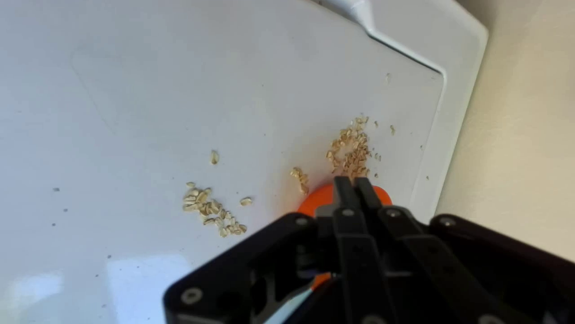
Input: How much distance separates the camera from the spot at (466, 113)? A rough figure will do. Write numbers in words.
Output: Fifty-four centimetres
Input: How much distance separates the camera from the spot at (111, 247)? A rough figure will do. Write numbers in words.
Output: Twenty-two centimetres
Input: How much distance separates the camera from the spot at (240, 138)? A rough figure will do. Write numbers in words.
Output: Twenty-six centimetres
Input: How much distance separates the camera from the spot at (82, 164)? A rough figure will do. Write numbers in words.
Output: Twenty centimetres
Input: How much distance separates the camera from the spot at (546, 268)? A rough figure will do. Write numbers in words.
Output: Ten centimetres
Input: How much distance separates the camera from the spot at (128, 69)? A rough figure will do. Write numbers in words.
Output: Twenty centimetres
